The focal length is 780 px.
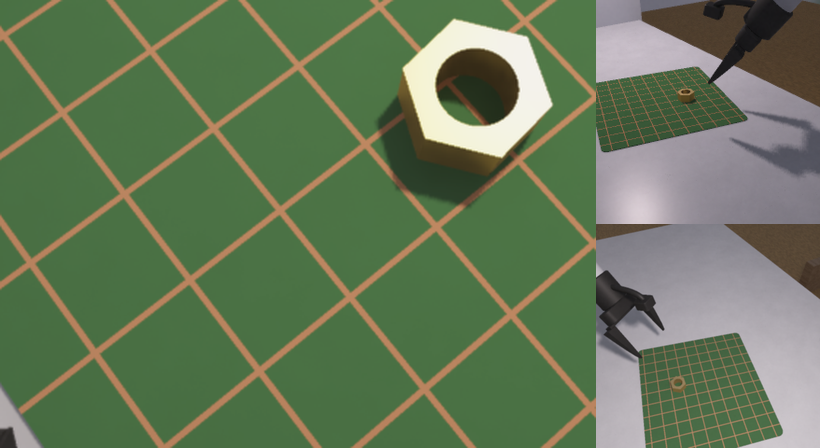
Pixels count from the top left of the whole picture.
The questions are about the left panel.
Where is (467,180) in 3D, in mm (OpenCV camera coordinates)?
(52, -13, 238)

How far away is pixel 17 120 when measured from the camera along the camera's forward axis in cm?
24.8

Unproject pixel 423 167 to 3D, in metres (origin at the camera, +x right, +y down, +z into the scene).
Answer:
(0.039, -0.017, 0.240)

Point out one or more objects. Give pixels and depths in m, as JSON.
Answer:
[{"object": "nut", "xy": [484, 63], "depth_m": 0.235}]

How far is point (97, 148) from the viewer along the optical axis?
9.65 inches

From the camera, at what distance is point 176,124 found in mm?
246

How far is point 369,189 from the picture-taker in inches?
9.41

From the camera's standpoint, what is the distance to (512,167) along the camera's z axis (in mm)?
239

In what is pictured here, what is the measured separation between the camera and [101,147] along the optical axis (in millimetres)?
245

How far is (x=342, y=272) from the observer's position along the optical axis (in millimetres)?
234

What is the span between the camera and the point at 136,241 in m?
0.24

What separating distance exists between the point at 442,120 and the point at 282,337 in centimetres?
7.8
